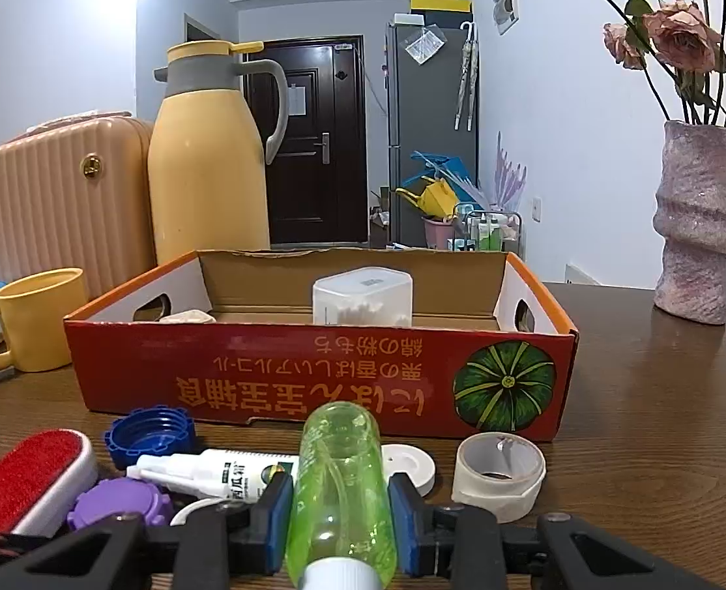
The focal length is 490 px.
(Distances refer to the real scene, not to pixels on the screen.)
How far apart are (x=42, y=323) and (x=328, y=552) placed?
0.39 metres

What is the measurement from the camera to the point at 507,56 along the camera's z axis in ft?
6.95

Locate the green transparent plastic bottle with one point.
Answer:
[340, 499]

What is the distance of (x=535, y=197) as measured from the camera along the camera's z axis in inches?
72.78

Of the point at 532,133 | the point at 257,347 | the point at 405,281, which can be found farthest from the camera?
the point at 532,133

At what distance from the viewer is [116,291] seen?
35.2 centimetres

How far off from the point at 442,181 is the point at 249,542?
2.71m

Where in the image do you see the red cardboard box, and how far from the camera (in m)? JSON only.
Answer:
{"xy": [320, 382], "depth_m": 0.274}

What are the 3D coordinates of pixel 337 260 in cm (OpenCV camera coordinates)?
(-2.6, -3.5, 48.7)

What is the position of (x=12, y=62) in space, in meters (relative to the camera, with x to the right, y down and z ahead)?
(-2.258, -1.668, 2.327)

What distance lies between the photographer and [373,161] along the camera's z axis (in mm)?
4562

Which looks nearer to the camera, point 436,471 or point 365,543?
point 365,543

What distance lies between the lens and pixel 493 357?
256 mm

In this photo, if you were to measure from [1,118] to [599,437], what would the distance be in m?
3.59

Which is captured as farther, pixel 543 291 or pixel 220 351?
pixel 543 291

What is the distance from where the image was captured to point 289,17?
4219mm

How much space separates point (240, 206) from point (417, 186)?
2.44 metres

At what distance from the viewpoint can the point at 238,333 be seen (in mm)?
269

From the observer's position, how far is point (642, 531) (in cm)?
19.1
